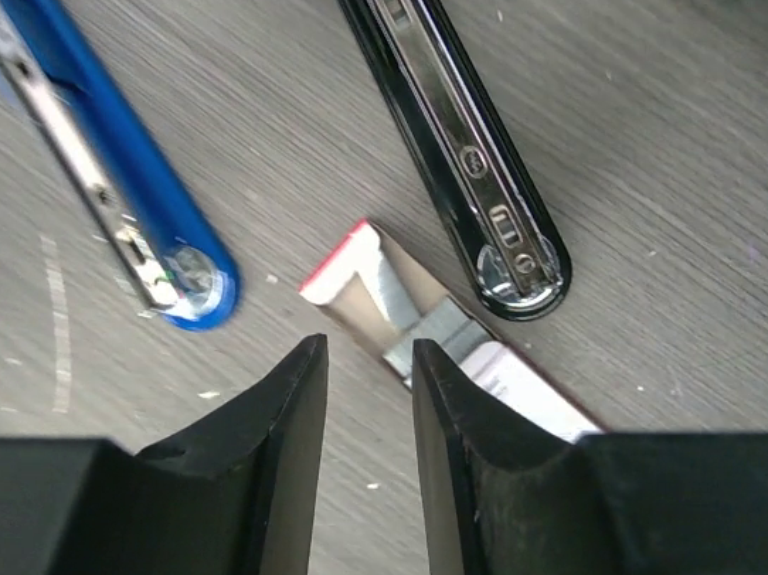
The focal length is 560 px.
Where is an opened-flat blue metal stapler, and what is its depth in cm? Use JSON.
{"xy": [177, 265], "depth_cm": 21.8}
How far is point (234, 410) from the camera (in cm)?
9.4
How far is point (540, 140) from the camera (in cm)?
20.4
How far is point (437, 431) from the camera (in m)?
0.088
